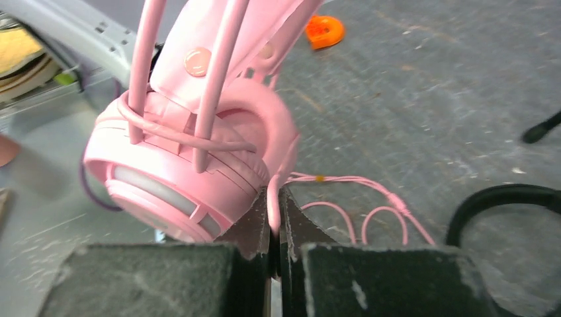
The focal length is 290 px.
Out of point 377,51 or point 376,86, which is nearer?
point 376,86

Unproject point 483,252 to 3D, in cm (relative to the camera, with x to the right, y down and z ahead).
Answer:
(22.9, 10.5, 31.7)

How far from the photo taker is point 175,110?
0.12 m

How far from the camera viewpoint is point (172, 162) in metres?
0.13

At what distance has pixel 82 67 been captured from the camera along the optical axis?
0.66 metres

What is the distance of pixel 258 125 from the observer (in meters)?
0.24

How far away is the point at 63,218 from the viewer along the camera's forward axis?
465 mm

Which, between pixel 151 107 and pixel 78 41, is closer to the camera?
pixel 151 107

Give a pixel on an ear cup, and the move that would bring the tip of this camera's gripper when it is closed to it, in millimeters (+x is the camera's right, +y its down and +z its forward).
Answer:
[179,165], offset (-43, -14, -23)

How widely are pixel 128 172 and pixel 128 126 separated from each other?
24 millimetres

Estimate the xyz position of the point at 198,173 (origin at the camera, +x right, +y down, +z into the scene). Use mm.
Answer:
(-36, 6, 128)

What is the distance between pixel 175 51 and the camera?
0.399 feet

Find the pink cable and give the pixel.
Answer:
(356, 179)

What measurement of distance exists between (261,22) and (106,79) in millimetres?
677

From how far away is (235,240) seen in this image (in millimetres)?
80

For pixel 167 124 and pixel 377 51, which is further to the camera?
pixel 377 51

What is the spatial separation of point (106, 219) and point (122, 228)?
0.125 feet

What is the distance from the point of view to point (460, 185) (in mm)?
362

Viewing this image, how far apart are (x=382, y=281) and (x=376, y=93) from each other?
48.0 cm
